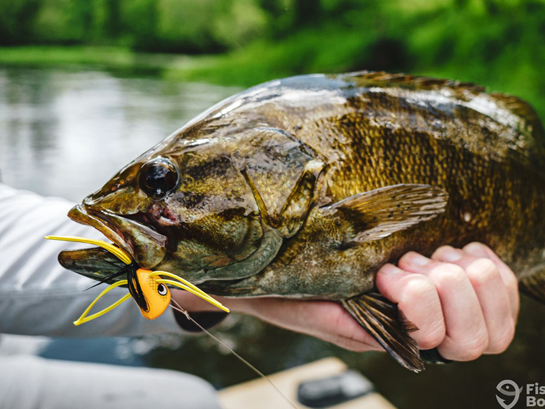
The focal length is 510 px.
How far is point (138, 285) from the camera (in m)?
0.224
